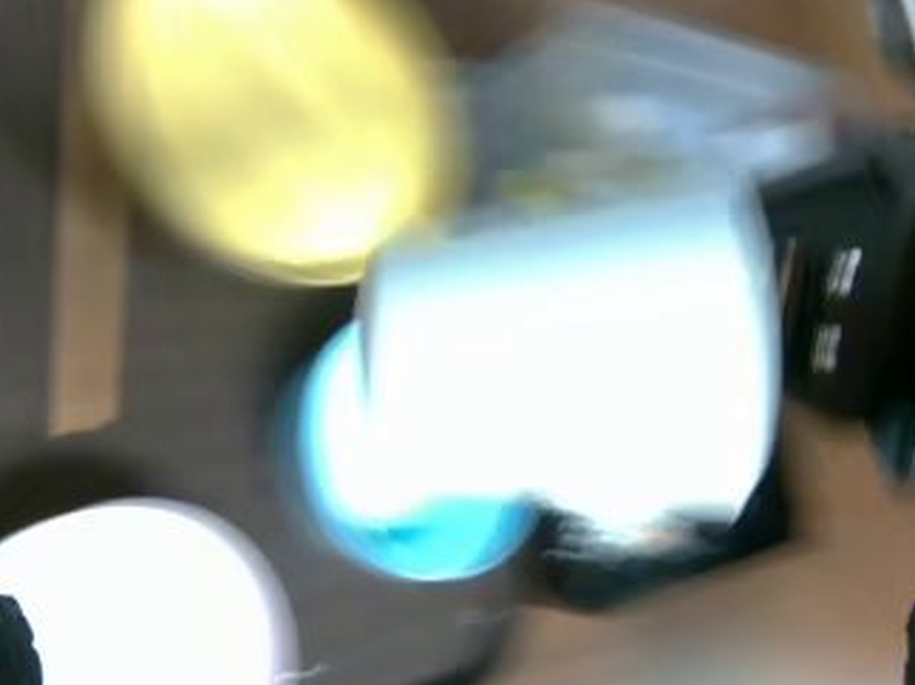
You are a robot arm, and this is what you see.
### how far left or right do the fingers have to go to be in line with the pale yellow plate at 270,86
Use m. Count right as positive.
-0.093

### How far must the jaws travel forward to reach the level of the pale yellow plate at 270,86 (m)?
0.375

